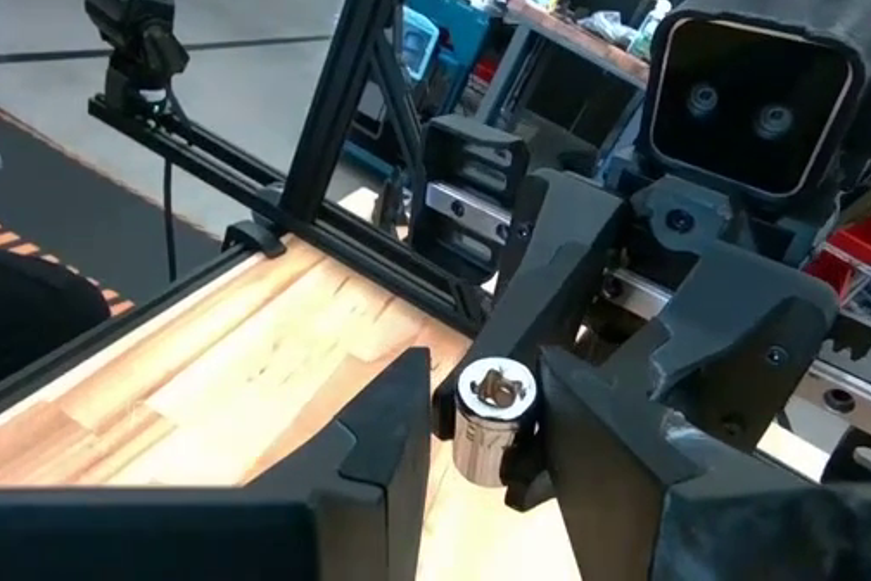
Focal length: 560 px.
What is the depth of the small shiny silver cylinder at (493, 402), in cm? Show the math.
Real size: about 2.4 cm
Opposite edges: (472, 481), (505, 359)
Size in the image = sqrt((505 - 472)^2 + (481 - 359)^2) = 126 px
Depth = focal length * real size / size in the image = 560 * 2.4 / 126 = 10.7 cm
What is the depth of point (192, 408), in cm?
39.4
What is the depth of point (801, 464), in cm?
65.5
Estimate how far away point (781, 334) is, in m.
0.126
